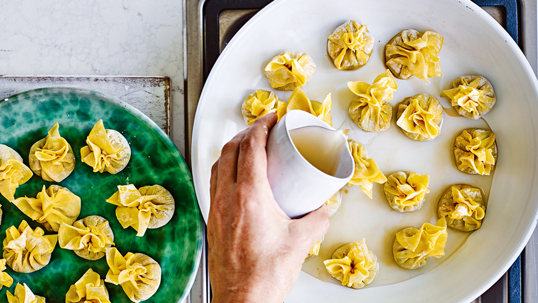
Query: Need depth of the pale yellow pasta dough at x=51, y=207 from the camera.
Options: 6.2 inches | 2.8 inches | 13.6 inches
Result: 13.6 inches
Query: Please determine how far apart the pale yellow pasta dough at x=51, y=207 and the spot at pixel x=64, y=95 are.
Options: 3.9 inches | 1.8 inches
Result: 3.9 inches
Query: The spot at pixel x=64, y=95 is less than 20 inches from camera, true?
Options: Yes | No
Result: Yes
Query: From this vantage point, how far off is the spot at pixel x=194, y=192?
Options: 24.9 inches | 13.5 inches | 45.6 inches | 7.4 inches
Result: 13.5 inches
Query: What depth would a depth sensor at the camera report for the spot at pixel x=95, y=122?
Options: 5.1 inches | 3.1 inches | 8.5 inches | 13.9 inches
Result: 13.9 inches
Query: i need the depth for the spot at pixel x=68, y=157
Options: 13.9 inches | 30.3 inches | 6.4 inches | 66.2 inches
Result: 13.9 inches
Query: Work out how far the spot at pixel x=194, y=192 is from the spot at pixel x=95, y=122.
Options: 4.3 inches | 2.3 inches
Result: 4.3 inches
